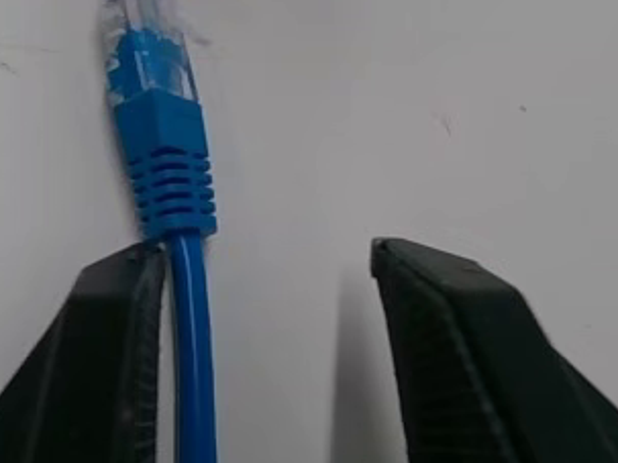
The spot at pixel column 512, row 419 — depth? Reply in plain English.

About 68 millimeters from the camera.

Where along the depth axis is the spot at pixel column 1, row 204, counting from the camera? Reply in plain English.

Close to 110 millimeters.

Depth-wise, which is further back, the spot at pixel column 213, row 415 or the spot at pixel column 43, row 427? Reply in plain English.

The more distant is the spot at pixel column 213, row 415.

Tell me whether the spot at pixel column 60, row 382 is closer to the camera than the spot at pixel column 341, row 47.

Yes

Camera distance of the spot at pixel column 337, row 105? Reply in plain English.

Close to 130 millimeters.

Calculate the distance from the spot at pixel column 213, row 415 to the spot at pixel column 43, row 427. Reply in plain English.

Best guess: 38 millimeters.

